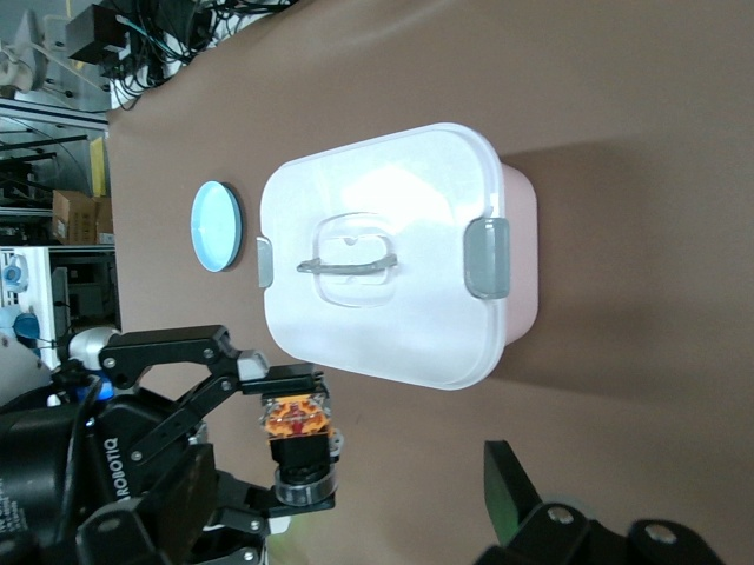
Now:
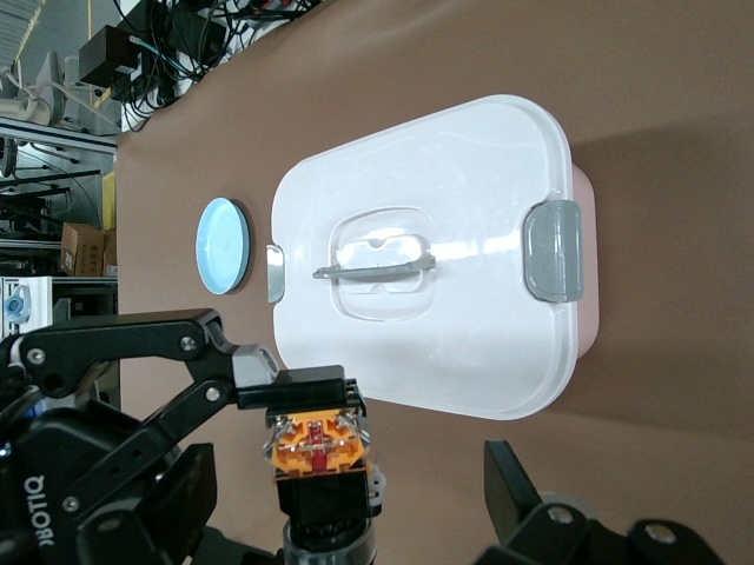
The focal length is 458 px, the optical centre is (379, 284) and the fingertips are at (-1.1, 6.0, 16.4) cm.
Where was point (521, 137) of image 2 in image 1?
[463, 162]
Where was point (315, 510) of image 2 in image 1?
[295, 459]
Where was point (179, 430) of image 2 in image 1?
[204, 409]
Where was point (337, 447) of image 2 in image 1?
[308, 419]
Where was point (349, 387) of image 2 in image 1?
[317, 378]
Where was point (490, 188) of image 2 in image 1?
[439, 203]
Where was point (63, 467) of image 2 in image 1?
[129, 433]
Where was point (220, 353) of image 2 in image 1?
[229, 358]
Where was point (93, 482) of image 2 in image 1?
[150, 442]
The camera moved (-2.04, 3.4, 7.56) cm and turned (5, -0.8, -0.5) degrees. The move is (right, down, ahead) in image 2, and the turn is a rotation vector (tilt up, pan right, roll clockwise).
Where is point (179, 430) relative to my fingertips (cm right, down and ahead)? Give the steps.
In image 1: (204, 409)
Lens distortion: small
With the camera's turn undone = (204, 409) rotated by (-5, 0.8, 0.5) degrees = (205, 451)
Disparity in x = 205 - 179 = 26 px
Pixels from centre = 205 - 379 = -174 px
Depth = (focal length * move right - pixels from centre * move ahead) / disparity = (458 * (-2.04) - (-174) * 7.56) / 26 = (-934.32 - (-1315.44)) / 26 = 381.12 / 26 = 14.7 cm
Right of the camera = (x - centre x) * depth / focal length = (179 - 379) * 14.7 / 458 = -6.4 cm
Down from the camera = (y - centre y) * depth / focal length = (430 - 284) * 14.7 / 458 = 4.7 cm
Offset = (right, down, depth) - fingertips = (-6.4, 4.7, 14.7) - (-1.1, 6.0, 16.4) = (-5.3, -1.3, -1.7) cm
Between the fingers? no
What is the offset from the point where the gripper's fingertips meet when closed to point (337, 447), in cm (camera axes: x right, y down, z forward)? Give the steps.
In image 1: (308, 419)
Lens distortion: small
With the camera's turn undone = (308, 419) rotated by (-5, 0.8, 0.5) degrees = (311, 463)
Disparity in x = 311 - 337 = -26 px
Pixels from centre = 311 - 379 = -68 px
Depth = (focal length * move right - pixels from centre * move ahead) / disparity = (458 * (-2.04) - (-68) * 7.56) / (-26) = (-934.32 - (-514.08)) / (-26) = -420.24 / (-26) = 16.2 cm
Right of the camera = (x - centre x) * depth / focal length = (337 - 379) * 16.2 / 458 = -1.5 cm
Down from the camera = (y - centre y) * depth / focal length = (447 - 284) * 16.2 / 458 = 5.8 cm
Offset = (right, down, depth) - fingertips = (-1.5, 5.8, 16.2) - (-1.1, 6.0, 16.4) = (-0.4, -0.2, -0.2) cm
Between the fingers? yes
